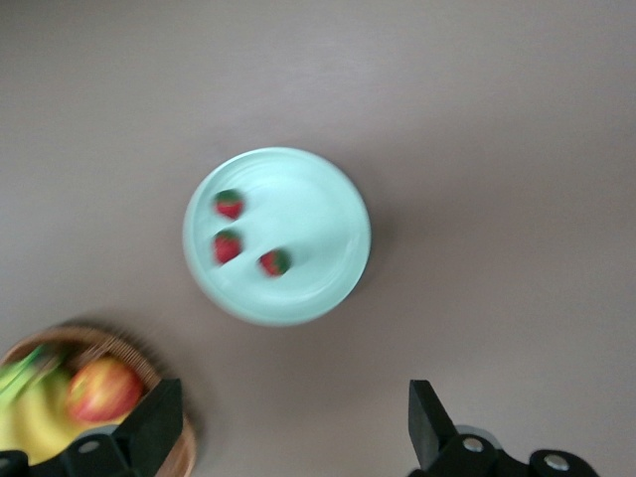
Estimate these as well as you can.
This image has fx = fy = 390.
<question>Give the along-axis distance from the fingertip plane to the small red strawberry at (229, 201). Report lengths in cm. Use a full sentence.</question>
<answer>Projected onto the approach axis, the distance from the fingertips to the small red strawberry at (229, 201) comes to 25.5 cm.</answer>
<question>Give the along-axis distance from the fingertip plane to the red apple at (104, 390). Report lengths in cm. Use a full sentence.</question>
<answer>Projected onto the approach axis, the distance from the fingertips to the red apple at (104, 390) comes to 25.7 cm.</answer>
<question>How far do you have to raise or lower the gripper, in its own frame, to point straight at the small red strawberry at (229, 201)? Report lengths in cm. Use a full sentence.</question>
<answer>For the arm to point straight at the small red strawberry at (229, 201), its up/down shift in the gripper frame is 8.5 cm up.</answer>
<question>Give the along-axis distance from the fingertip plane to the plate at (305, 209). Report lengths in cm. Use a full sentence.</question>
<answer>Projected onto the approach axis, the distance from the fingertips to the plate at (305, 209) comes to 27.0 cm.</answer>
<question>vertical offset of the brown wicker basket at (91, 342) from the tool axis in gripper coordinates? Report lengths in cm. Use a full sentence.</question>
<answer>The gripper's vertical error to the brown wicker basket at (91, 342), expressed in its own frame, is 8.3 cm down.</answer>
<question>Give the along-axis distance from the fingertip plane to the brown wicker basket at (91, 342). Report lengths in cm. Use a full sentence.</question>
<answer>Projected onto the approach axis, the distance from the fingertips to the brown wicker basket at (91, 342) comes to 28.9 cm.</answer>
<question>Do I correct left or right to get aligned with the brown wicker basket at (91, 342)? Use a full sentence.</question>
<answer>To grasp the brown wicker basket at (91, 342), the jaws have to slide left.</answer>
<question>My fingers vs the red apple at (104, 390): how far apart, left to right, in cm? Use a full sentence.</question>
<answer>Lining my fingers up with the red apple at (104, 390) takes a sideways move of 23.5 cm to the left.</answer>
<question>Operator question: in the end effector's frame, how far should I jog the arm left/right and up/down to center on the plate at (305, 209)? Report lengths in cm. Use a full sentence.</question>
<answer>To center the plate at (305, 209) on the tool axis, the gripper moves 0.7 cm to the left and 7.6 cm up.</answer>
